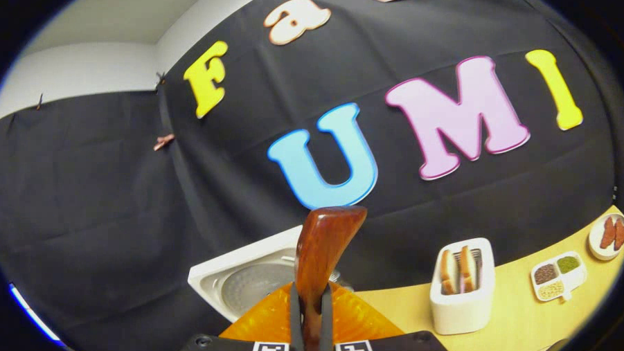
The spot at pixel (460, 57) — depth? 43.3 centimeters.
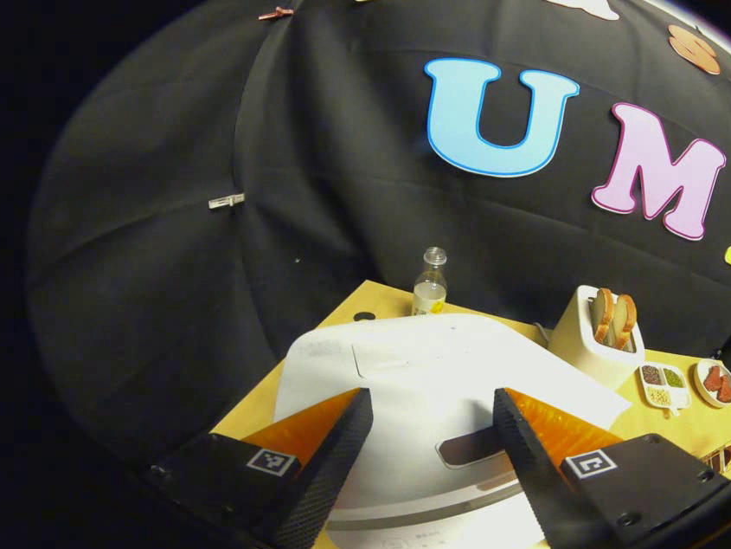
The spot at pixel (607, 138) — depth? 33.8 centimeters.
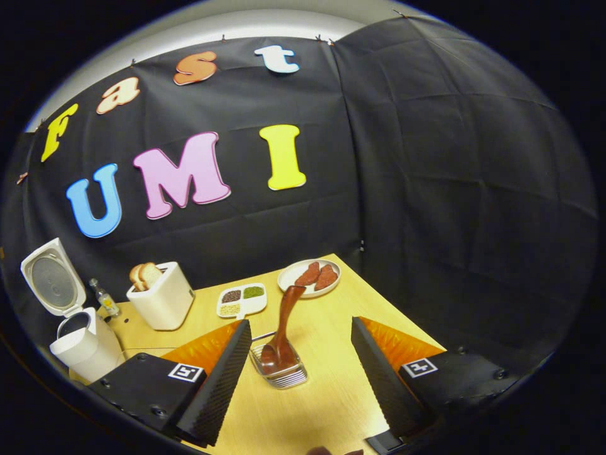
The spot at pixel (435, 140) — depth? 56.1 centimeters.
